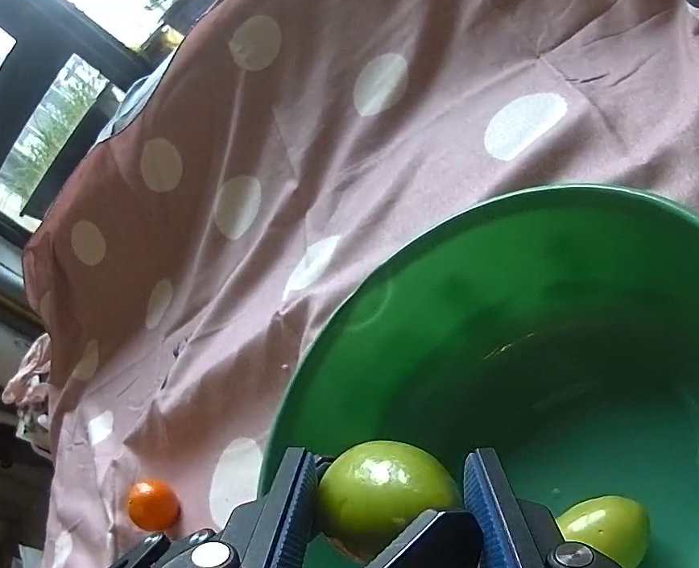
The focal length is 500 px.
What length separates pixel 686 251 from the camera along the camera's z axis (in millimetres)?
136

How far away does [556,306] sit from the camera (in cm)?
21.9

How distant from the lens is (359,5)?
1.547 feet

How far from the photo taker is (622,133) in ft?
0.874

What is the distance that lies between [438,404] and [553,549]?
169 mm

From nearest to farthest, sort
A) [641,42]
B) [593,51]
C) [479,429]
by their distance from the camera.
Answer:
[479,429] < [641,42] < [593,51]

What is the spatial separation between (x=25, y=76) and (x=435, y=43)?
1.168 m

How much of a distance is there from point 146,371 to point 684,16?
0.648 m

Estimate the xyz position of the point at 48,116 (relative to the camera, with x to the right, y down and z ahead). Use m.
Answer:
(-0.869, -0.500, 1.185)

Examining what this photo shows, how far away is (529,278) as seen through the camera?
0.714 ft

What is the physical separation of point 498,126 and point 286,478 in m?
0.318

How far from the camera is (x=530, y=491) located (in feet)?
0.631

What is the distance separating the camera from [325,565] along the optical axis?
18.9 cm

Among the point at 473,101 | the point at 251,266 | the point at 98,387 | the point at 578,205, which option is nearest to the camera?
the point at 578,205

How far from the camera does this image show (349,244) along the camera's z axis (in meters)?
0.381

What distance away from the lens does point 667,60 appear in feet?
0.899

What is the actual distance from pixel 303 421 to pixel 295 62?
1.403 ft

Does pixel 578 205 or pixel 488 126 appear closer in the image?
pixel 578 205

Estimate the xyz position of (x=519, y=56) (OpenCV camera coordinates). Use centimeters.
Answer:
(14.0, -19.8, 37.7)

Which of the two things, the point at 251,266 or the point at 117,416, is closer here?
the point at 251,266

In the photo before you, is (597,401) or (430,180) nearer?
(597,401)

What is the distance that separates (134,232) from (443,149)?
46.5 cm

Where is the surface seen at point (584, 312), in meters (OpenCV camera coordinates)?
(0.107, 0.011, 0.209)
